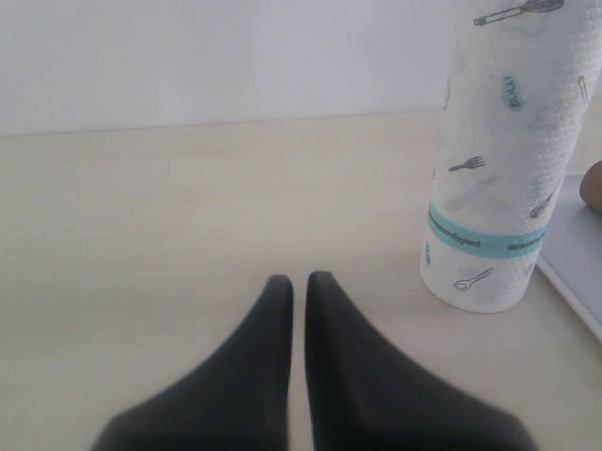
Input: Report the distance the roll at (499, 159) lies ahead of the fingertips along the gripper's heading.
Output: ~0.173 m
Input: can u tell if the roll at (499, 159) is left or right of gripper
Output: Right
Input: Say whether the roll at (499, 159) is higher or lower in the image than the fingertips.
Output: Higher
